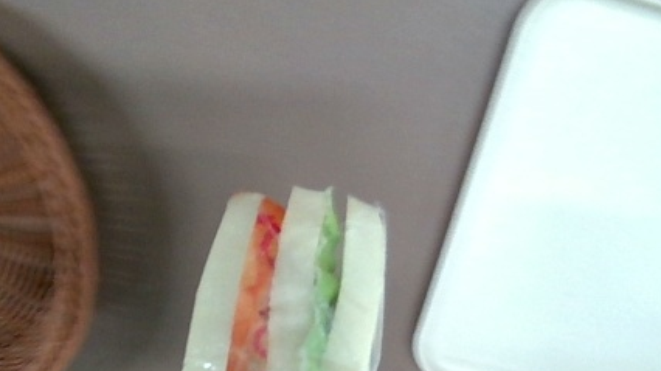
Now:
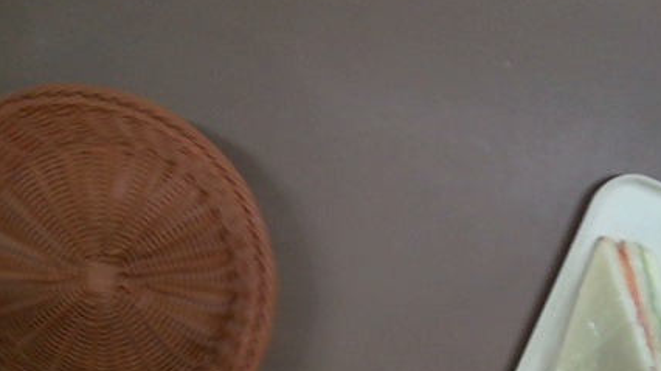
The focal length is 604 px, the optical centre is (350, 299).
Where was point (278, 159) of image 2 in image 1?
[75, 23]
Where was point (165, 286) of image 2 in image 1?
out of view
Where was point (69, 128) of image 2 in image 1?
out of view
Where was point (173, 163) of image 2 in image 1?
out of view
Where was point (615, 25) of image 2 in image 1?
out of view
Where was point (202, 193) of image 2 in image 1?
out of view
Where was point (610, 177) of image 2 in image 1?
out of view
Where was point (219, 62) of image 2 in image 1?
out of view
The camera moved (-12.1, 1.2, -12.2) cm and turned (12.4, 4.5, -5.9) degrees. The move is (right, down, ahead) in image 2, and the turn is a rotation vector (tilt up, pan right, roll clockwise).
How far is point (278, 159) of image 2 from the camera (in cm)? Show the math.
In image 1: (75, 23)
Lens distortion: small
With the camera's turn undone = (75, 23) rotated by (-12.4, -4.5, 5.9) degrees = (62, 135)
Parallax in x = 62 - 278 = -216 px
Pixels from centre = 62 - 350 = -288 px
Depth = (focal length * move right - pixels from centre * move ahead) / parallax = (604 * (-12.1) - (-288) * (-12.2)) / (-216) = (-7308.4 - 3513.6) / (-216) = -10822 / (-216) = 50.1 cm
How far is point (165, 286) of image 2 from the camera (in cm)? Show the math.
In image 1: out of view, so can't triangulate
Depth: about 49.9 cm
